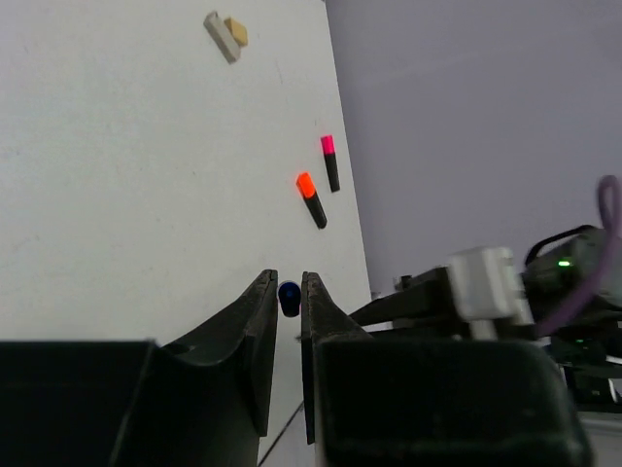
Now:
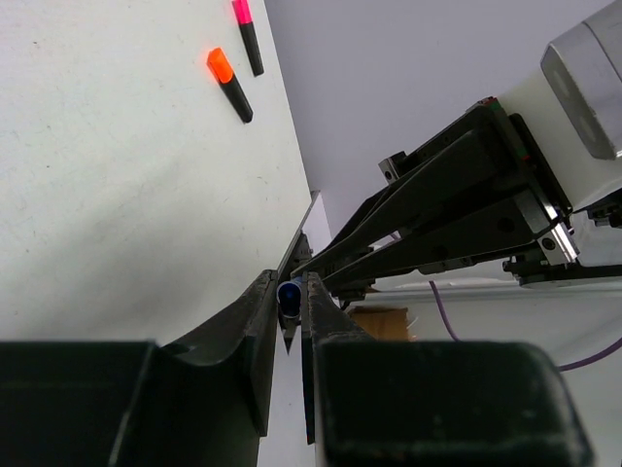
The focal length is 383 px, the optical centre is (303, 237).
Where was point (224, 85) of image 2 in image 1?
[307, 199]
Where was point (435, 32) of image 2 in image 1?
[491, 165]
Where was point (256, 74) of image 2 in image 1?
[333, 190]
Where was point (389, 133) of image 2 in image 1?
[448, 247]
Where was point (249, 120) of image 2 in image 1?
[323, 226]
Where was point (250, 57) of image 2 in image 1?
[330, 178]
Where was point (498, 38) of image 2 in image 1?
[549, 173]
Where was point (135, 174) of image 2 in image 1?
[235, 261]
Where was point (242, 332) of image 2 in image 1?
on the gripper
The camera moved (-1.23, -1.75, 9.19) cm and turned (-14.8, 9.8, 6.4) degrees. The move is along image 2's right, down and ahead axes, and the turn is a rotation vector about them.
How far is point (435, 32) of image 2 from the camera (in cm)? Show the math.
Same point in image 1: (491, 165)
Lens distortion: small
Without the rotation = (491, 165) rotated by (14.8, -9.8, -6.4) degrees = (413, 45)
Disparity in x = 413 - 435 = -22 px
Pixels from centre = 413 - 303 = 110 px
Depth = (focal length * move right - pixels from centre * move ahead) / disparity = (383 * (-1.23) - 110 * 9.19) / (-22) = (-471.09 - 1010.9) / (-22) = -1481.99 / (-22) = 67.4 cm
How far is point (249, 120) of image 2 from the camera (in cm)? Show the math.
Same point in image 1: (323, 226)
Lens distortion: small
Without the rotation = (323, 226) rotated by (14.8, -9.8, -6.4) degrees = (249, 125)
Disparity in y = 125 - 120 = 5 px, too small to triangulate
Depth by eye ~ 53.9 cm
